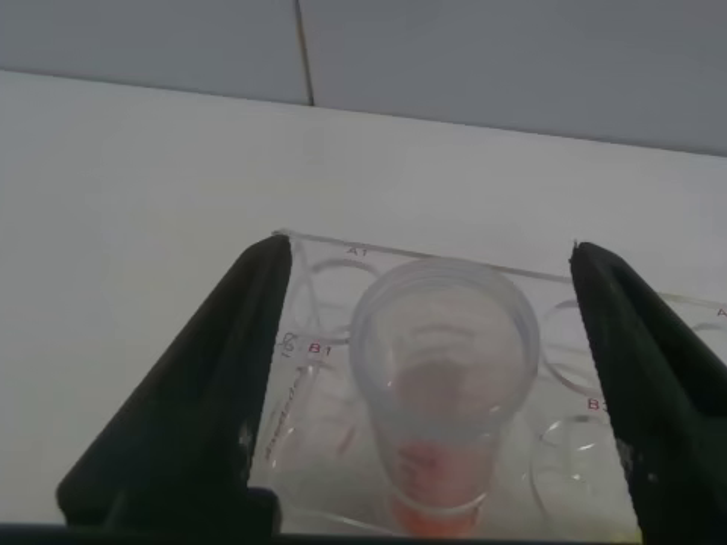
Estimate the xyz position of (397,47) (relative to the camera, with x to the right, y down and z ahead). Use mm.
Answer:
(21, -136, 298)

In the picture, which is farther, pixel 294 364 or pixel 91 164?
pixel 91 164

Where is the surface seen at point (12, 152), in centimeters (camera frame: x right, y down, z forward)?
(-23.5, -8.1, 34.1)

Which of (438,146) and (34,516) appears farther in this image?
(438,146)

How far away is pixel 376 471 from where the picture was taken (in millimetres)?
184

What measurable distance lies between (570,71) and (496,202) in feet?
0.29

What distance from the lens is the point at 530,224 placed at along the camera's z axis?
26.2 centimetres

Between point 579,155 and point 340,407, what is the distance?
21.3 centimetres

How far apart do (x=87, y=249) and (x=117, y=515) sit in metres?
0.25

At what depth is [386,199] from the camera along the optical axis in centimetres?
28.5

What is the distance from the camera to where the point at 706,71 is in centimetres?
25.8

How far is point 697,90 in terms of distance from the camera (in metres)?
0.27

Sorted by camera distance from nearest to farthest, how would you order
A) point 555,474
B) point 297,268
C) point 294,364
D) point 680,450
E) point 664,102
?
1. point 680,450
2. point 555,474
3. point 294,364
4. point 297,268
5. point 664,102

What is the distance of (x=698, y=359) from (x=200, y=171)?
292 mm

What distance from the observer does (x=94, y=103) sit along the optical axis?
37.5 centimetres

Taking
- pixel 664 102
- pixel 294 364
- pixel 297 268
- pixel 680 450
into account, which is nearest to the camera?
pixel 680 450

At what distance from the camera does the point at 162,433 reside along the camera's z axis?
0.234ft

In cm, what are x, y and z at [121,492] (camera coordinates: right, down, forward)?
(-3.1, 2.8, 6.4)

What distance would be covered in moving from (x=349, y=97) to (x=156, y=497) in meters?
0.31

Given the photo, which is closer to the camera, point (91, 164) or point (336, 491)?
point (336, 491)

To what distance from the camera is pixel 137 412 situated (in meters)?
0.07

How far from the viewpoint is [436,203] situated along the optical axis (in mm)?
280

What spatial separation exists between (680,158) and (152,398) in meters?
0.32
